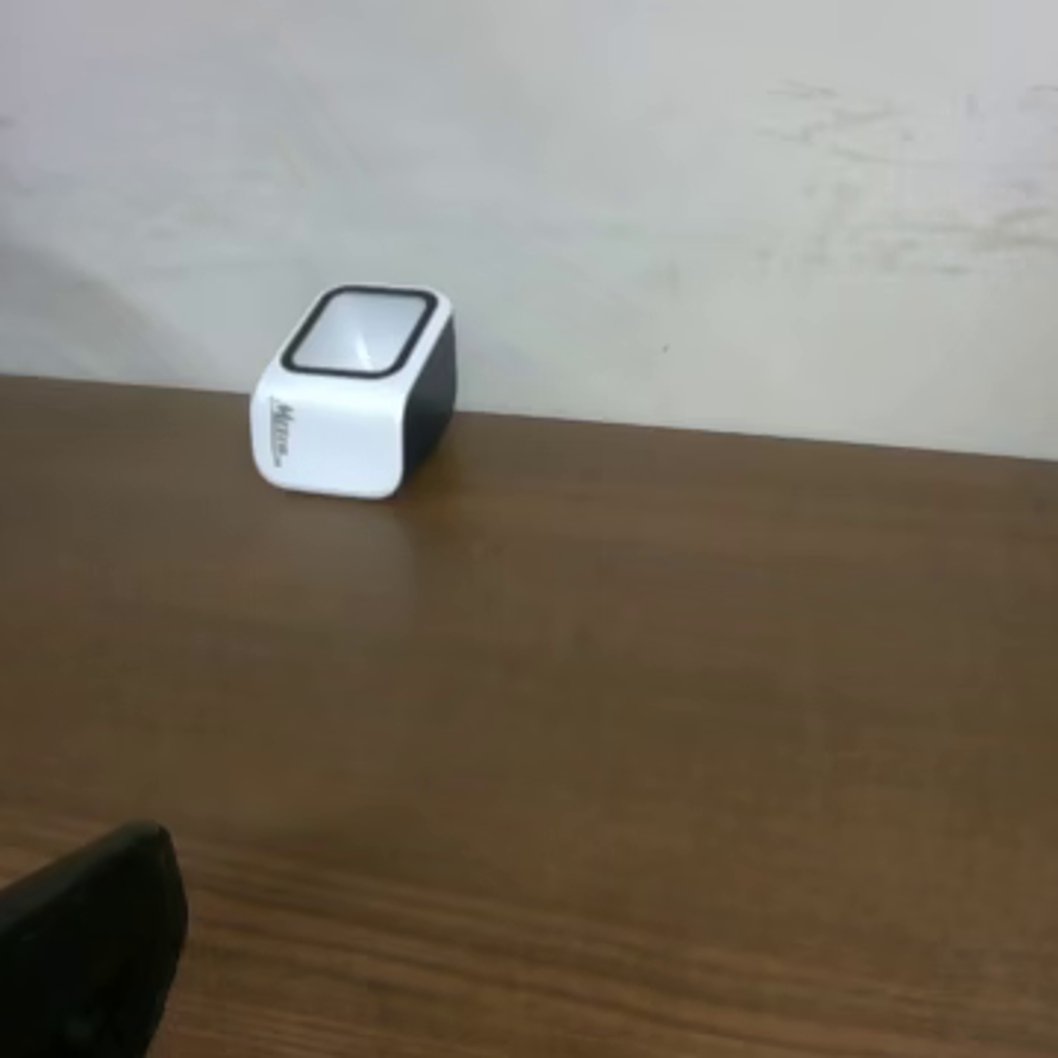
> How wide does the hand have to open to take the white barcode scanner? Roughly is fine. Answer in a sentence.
My estimate is 12 centimetres.
